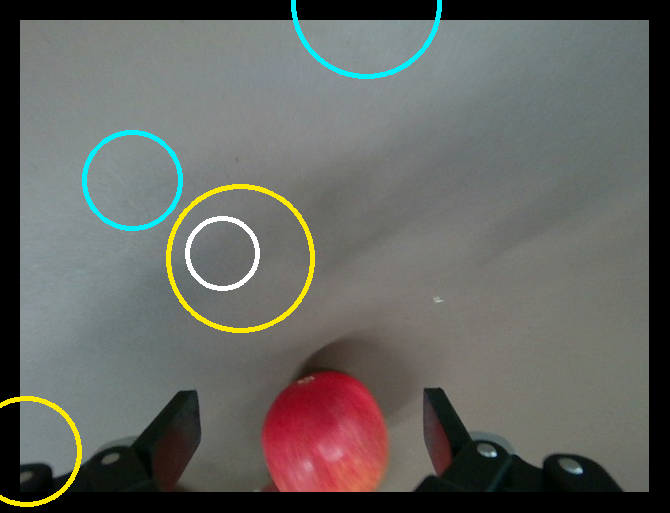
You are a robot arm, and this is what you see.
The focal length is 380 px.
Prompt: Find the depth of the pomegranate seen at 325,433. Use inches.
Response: 8.7

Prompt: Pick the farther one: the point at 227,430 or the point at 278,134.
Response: point at 227,430

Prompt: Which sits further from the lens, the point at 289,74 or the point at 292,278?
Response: point at 292,278

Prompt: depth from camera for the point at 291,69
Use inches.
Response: 8.0

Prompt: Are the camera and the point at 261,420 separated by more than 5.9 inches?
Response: Yes

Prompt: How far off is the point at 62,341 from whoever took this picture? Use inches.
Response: 9.9

